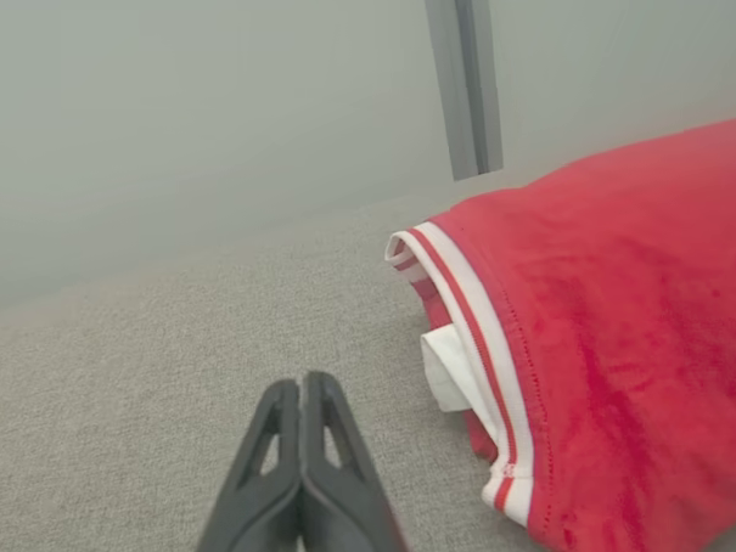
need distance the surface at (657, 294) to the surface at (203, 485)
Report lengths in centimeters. approx 18.3 cm
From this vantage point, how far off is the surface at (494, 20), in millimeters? The depth is 679 mm.
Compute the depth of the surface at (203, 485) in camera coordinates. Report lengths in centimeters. 23.6 cm from the camera.
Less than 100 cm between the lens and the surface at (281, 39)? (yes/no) yes
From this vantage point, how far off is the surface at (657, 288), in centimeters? Somewhere near 21.4 cm.
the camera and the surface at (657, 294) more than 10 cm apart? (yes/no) yes
